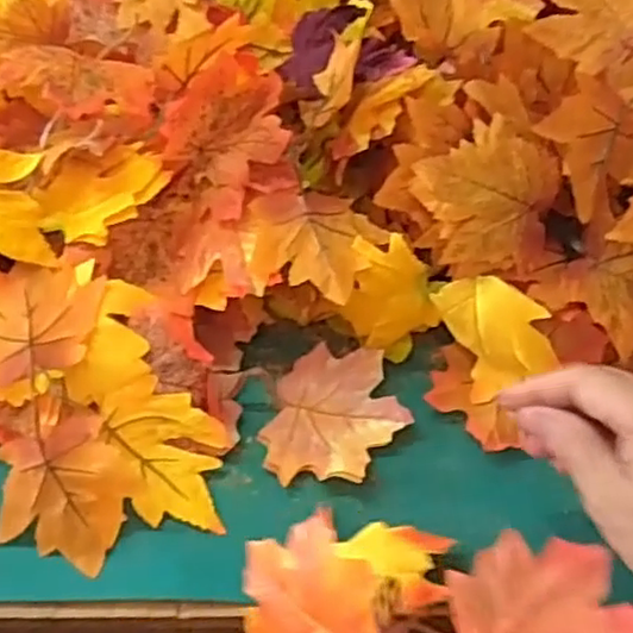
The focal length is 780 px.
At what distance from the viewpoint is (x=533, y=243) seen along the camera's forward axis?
0.45 m

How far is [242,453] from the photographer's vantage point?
449 mm

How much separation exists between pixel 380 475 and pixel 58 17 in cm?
36.0

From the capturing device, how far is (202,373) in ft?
1.46

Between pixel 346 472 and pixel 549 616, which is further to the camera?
pixel 346 472

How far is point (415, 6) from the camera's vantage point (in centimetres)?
48.9

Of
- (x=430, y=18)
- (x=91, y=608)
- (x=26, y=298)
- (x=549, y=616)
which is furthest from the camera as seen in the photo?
(x=430, y=18)

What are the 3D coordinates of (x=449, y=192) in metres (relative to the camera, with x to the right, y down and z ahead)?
(0.073, -0.068, 0.429)

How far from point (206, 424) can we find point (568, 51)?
0.31m

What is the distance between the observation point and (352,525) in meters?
0.41

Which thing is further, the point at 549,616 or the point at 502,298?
the point at 502,298

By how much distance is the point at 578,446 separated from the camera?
34.4cm

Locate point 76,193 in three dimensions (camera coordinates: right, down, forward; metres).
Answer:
(-0.145, -0.074, 0.465)

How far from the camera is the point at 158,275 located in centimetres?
48.2

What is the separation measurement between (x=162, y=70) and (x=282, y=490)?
0.807ft

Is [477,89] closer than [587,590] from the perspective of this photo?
No

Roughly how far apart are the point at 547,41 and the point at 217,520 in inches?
13.54

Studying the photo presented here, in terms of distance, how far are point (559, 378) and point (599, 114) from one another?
7.11 inches

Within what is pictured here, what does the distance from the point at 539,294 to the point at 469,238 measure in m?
0.05

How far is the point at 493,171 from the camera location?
431 mm

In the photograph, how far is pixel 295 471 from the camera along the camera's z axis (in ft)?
1.42

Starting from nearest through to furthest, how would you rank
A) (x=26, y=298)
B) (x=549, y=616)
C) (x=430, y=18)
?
(x=549, y=616), (x=26, y=298), (x=430, y=18)

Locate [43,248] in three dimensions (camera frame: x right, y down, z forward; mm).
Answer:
(-162, -41, 458)
